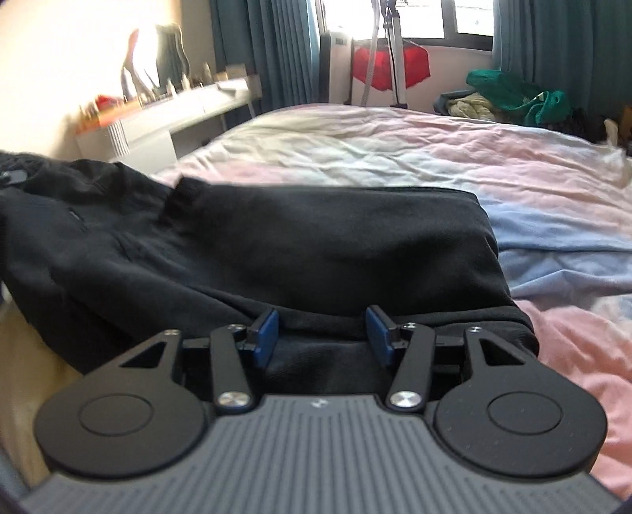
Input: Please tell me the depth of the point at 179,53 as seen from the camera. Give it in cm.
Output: 154 cm
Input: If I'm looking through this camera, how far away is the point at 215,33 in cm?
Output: 172 cm
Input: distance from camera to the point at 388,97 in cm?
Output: 127 cm
